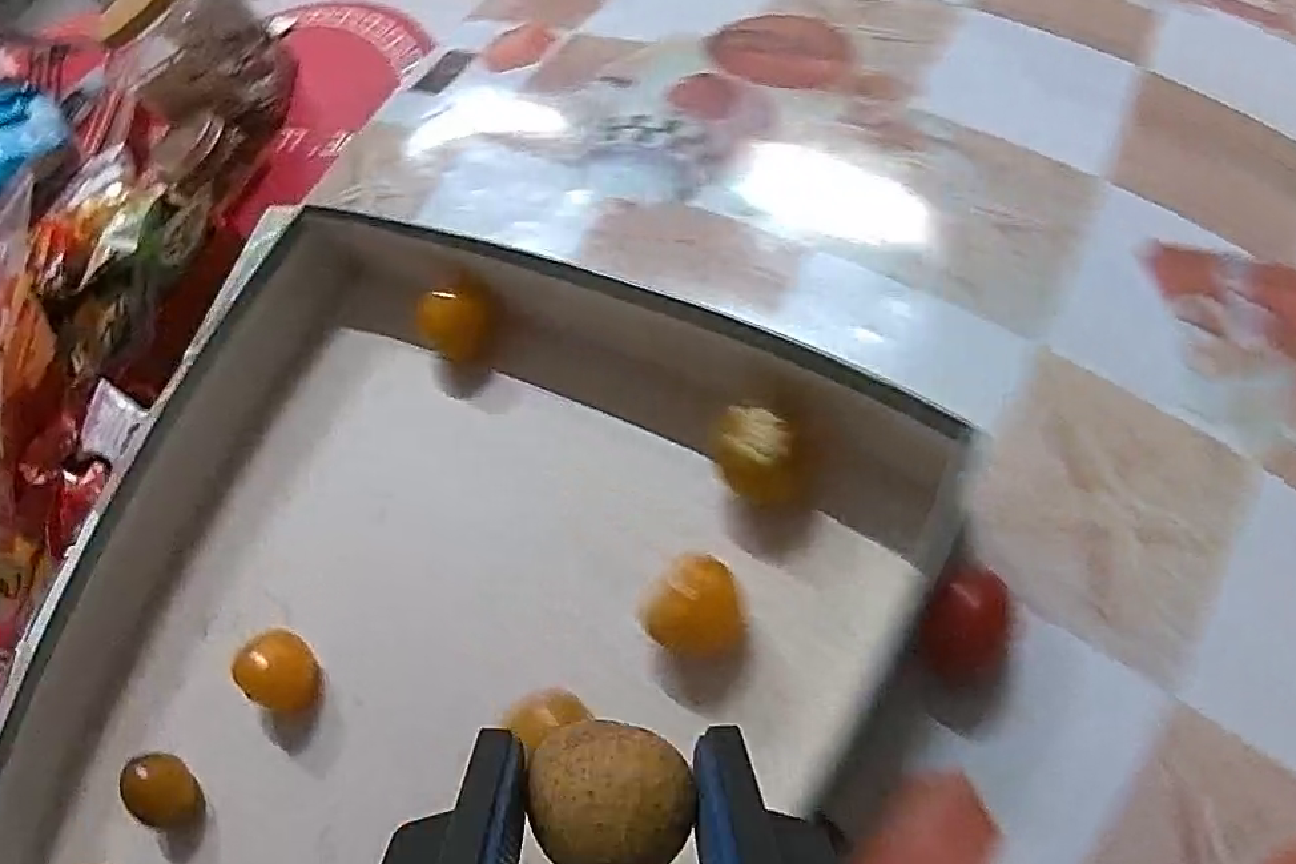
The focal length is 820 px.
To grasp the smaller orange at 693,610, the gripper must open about 2.2 centimeters.
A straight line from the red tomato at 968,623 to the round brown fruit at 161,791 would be 21.0 centimeters long.
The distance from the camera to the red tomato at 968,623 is 15.5 centimeters.
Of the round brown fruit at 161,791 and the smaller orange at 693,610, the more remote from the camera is the round brown fruit.
